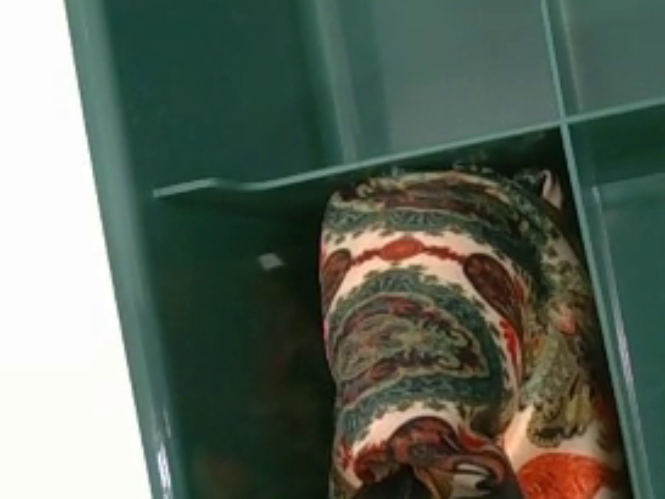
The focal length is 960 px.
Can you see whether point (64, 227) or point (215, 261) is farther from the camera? point (64, 227)
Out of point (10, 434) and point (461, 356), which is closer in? point (461, 356)
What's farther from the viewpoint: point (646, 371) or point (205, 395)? point (646, 371)
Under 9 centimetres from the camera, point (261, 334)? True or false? False.
